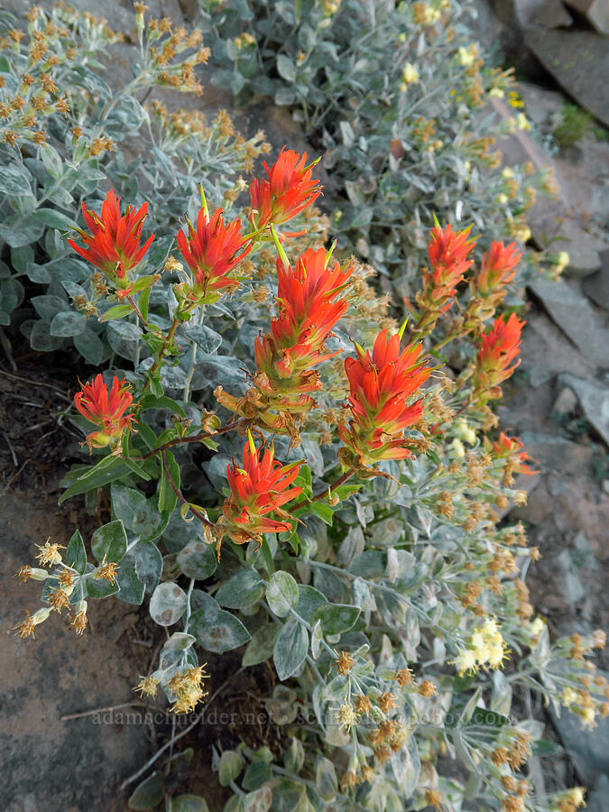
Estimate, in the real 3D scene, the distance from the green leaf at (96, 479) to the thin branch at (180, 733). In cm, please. 21.6
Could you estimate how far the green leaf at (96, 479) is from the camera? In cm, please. 47.5
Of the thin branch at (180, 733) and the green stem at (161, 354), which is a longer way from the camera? thin branch
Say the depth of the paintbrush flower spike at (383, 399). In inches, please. 15.0
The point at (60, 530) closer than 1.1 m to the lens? yes
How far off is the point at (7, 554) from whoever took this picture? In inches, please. 20.4
